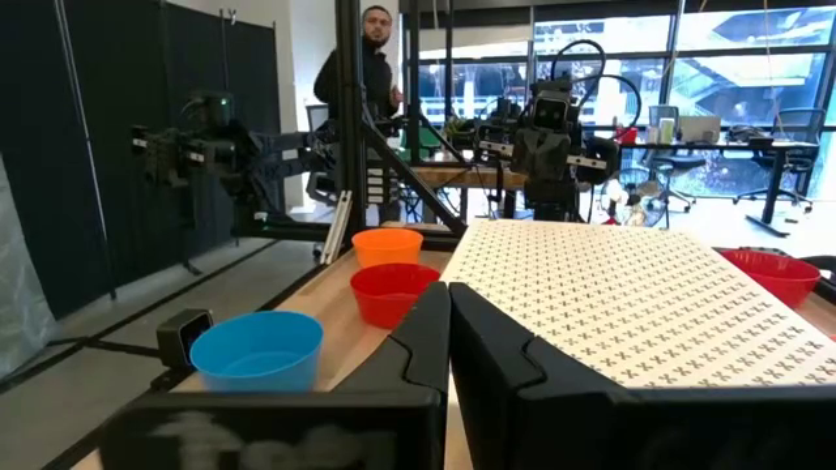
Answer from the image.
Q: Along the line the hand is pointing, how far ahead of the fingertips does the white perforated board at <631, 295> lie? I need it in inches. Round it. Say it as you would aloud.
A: six inches
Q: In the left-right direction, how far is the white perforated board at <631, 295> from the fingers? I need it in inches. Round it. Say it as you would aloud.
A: five inches right
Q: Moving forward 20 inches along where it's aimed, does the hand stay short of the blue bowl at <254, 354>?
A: no
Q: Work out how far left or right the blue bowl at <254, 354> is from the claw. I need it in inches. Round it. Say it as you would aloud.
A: seven inches left
